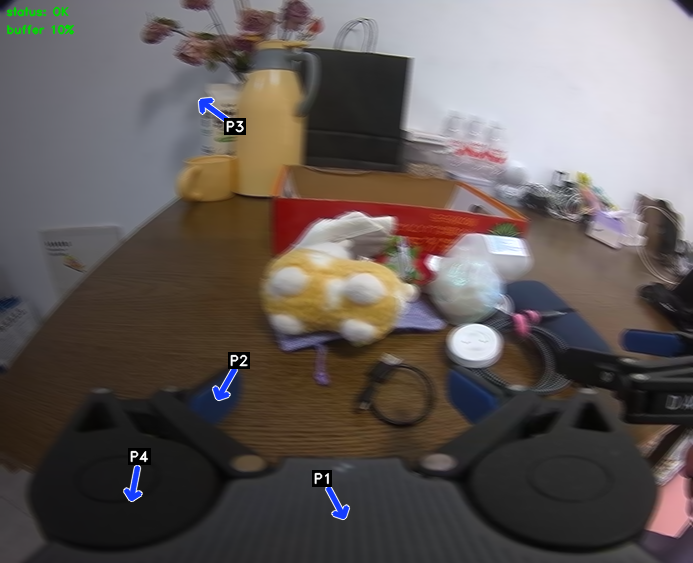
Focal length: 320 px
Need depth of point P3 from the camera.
67.8 cm
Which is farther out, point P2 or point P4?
point P2
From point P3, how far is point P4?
89.2 cm
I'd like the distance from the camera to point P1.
4.5 cm
